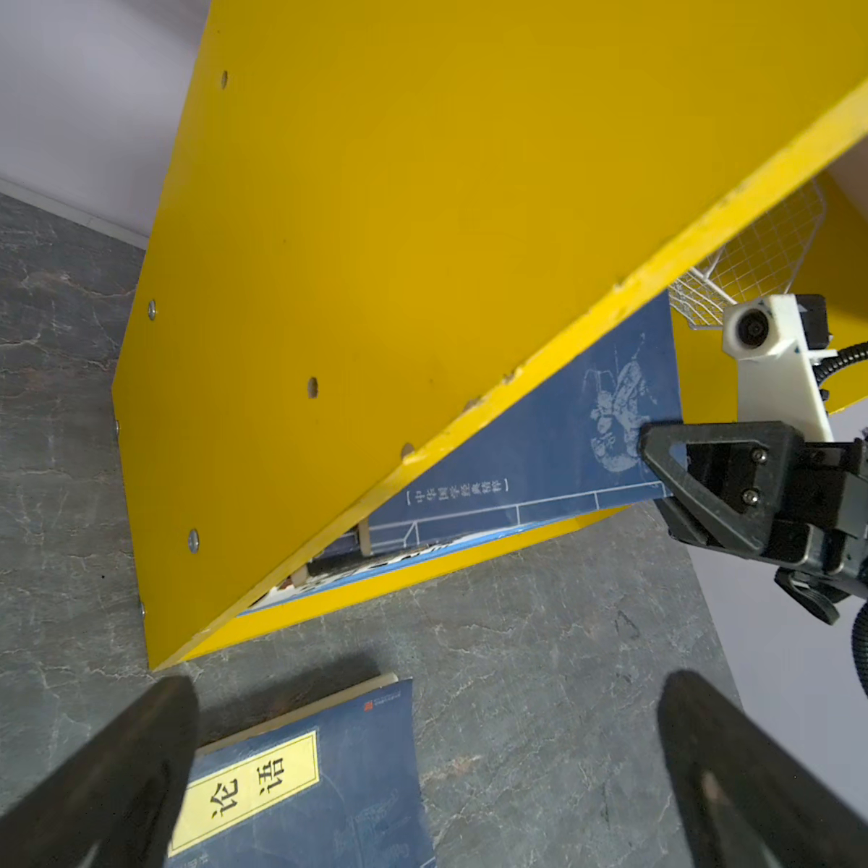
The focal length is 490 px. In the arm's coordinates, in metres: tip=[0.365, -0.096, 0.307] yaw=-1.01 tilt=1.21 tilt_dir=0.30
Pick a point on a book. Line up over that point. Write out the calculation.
Book: at (302, 793)
Going straight down, the gripper lands at: (130, 795)
Gap right in the image ≈ 0.097 m
Gap up in the image ≈ 0.003 m
Image right, in the arm's axes = (cos(yaw), sin(yaw)) = (cos(-1.01), sin(-1.01)) = (0.532, -0.847)
Image up, in the arm's axes = (-sin(yaw), cos(yaw)) = (0.847, 0.532)
Move = gap right × image right + gap up × image up = 0.097 × (0.532, -0.847) + 0.003 × (0.847, 0.532) = (0.054, -0.081) m
Target = tip + move = (0.365, -0.096) + (0.054, -0.081) = (0.419, -0.177) m
Distance to move = √(0.054² + (-0.081)²) = 0.097 m
Lined up to begin with (within 0.02 m)? 0.097 ≥ 0.02, so no
